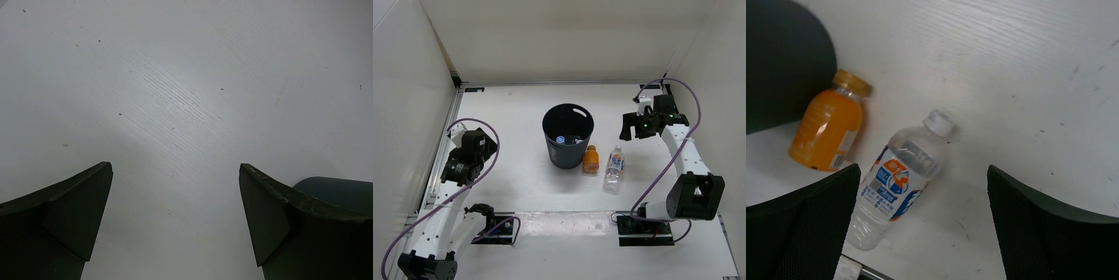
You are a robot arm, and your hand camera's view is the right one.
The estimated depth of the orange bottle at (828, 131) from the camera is 25.3 cm.
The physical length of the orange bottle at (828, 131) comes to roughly 11.7 cm.
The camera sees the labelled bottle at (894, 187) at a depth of 24.8 cm.
